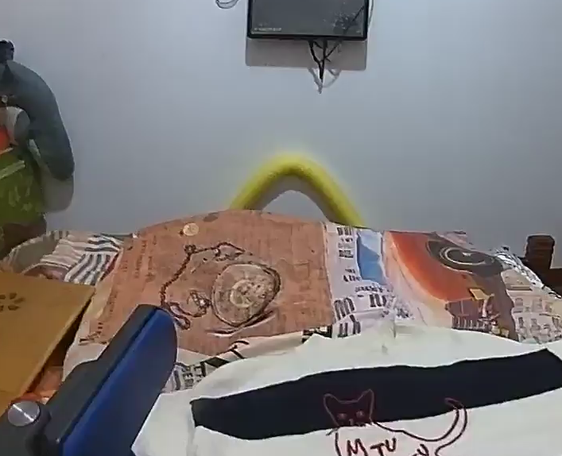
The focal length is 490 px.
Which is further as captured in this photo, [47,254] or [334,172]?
[334,172]

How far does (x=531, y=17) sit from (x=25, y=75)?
1836mm

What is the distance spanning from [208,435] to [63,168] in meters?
1.543

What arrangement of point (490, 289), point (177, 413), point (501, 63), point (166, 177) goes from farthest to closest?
point (166, 177) → point (501, 63) → point (490, 289) → point (177, 413)

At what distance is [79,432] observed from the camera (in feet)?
0.259

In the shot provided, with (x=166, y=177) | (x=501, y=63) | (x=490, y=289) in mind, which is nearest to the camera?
(x=490, y=289)

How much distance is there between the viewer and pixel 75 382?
0.090 m

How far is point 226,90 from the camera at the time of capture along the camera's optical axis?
165.9 cm

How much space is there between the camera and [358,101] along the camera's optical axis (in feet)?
5.384

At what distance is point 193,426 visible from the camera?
0.475 metres

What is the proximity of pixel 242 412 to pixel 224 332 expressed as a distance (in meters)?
0.301

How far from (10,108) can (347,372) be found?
1.523 m

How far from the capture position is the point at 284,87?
1.643 m

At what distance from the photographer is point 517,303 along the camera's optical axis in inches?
29.05

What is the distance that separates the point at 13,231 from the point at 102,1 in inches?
34.80

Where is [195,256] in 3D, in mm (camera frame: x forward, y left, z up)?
(924, 164, -55)

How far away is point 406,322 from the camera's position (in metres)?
0.644

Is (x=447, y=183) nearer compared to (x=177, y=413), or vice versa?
(x=177, y=413)

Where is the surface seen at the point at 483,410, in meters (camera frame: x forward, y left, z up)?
(0.472, -0.209, -0.204)

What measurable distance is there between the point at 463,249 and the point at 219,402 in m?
0.632

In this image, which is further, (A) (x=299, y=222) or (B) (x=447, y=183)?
(B) (x=447, y=183)

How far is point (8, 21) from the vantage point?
63.33 inches

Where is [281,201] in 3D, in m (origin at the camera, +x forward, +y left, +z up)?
(1.772, 0.000, 0.096)
